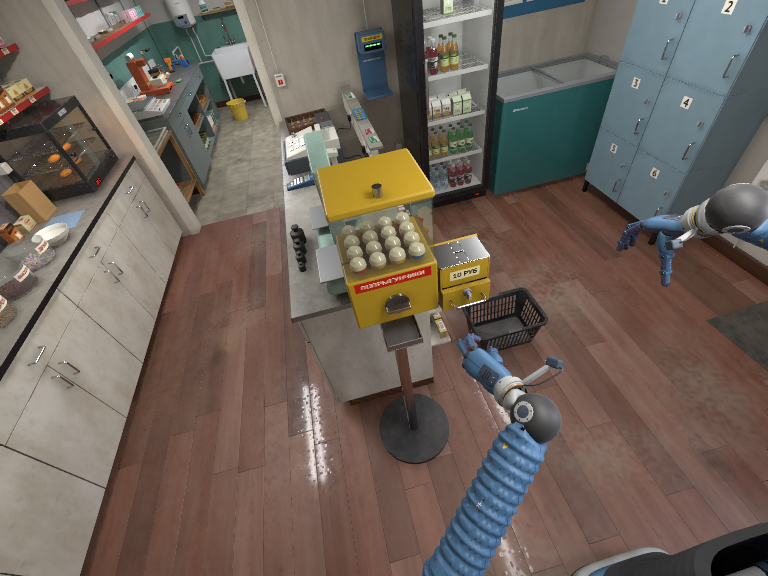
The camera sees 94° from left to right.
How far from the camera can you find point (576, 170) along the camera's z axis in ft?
10.907

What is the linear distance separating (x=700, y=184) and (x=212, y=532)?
3.516 meters

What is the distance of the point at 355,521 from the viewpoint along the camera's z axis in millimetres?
1687

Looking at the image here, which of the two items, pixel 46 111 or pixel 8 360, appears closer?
pixel 8 360

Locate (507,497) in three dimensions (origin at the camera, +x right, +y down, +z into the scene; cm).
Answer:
(20.8, 35.3, 60.0)

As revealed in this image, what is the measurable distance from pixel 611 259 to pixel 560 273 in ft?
1.328

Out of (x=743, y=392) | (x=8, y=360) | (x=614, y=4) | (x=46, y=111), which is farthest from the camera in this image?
(x=614, y=4)

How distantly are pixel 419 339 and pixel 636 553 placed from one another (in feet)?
4.063

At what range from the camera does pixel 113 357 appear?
2175 millimetres

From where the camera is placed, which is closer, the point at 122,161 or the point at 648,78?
the point at 648,78

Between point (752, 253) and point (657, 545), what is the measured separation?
201.3 centimetres

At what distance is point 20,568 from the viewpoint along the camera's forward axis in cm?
139.3

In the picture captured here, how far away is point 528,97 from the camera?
2743mm

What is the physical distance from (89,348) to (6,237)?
0.891 metres

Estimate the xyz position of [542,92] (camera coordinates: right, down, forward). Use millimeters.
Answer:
(1219, -1503, 2741)

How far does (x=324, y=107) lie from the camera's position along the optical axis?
10.111ft

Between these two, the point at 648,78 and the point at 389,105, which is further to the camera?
the point at 389,105

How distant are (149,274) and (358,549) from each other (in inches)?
96.21

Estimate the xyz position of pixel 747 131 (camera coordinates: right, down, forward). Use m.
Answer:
(2.166, -0.933, 2.124)

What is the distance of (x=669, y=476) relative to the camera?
1.646 metres

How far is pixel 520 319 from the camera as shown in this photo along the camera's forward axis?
2.345 m

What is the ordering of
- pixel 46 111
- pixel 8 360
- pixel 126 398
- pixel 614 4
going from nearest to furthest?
pixel 8 360, pixel 126 398, pixel 46 111, pixel 614 4

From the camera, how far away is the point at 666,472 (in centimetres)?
165.8
